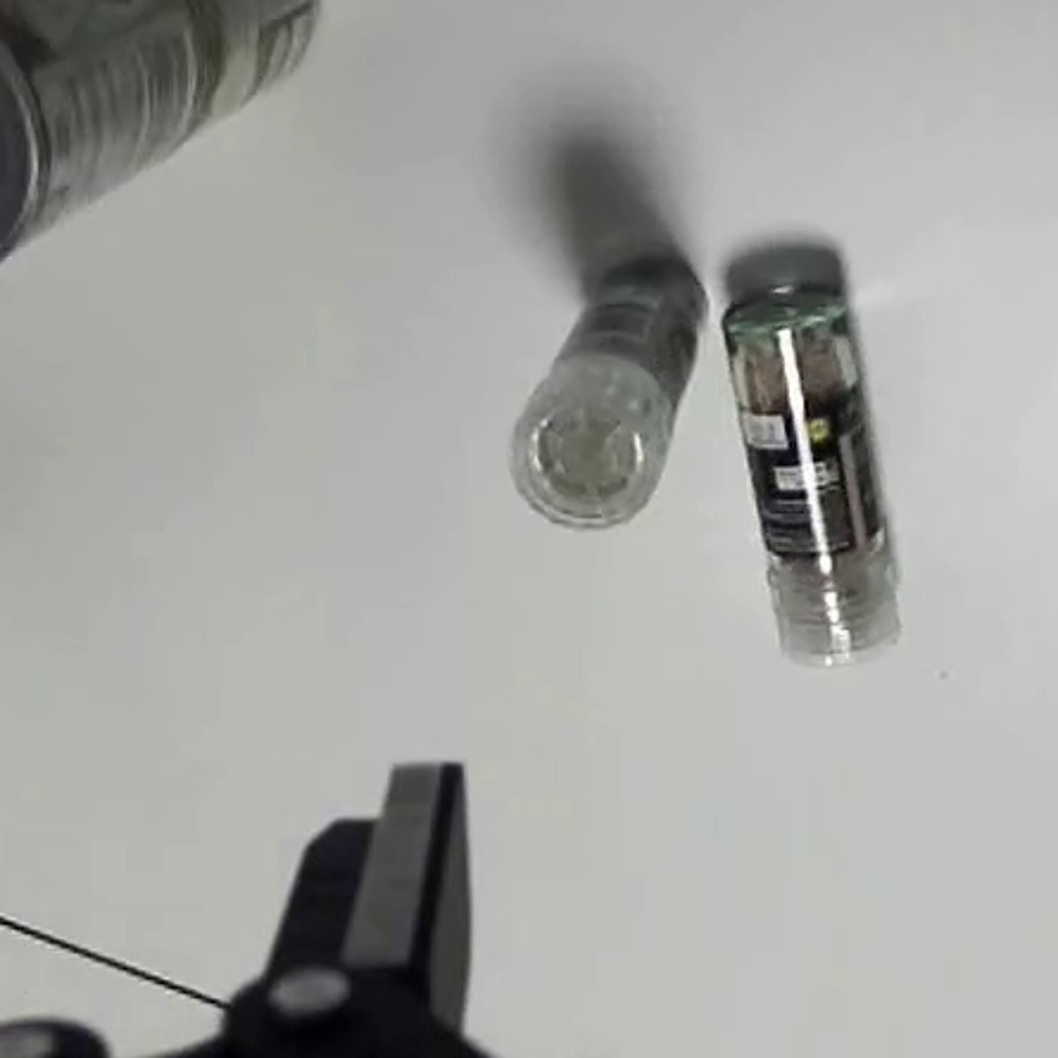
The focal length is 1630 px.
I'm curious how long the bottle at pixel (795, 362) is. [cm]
That's around 13.7 centimeters.

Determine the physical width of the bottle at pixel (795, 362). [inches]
Roughly 1.7 inches.

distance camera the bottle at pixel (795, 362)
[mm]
Depth: 543 millimeters.

